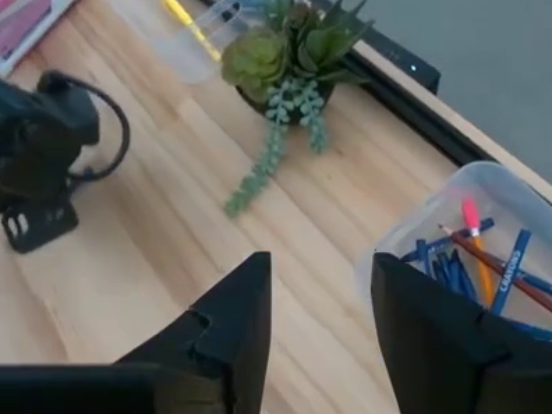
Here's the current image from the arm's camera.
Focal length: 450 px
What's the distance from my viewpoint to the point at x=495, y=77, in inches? About 53 in from the camera.
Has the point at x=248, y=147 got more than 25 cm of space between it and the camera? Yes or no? Yes.
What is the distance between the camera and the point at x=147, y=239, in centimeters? It's about 45 cm away.
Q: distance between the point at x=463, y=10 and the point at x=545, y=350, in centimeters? Around 164 cm, point to point.
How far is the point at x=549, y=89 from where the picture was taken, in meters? Roughly 1.29 m from the viewpoint.
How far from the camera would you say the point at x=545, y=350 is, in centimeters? I'd say 6 cm.
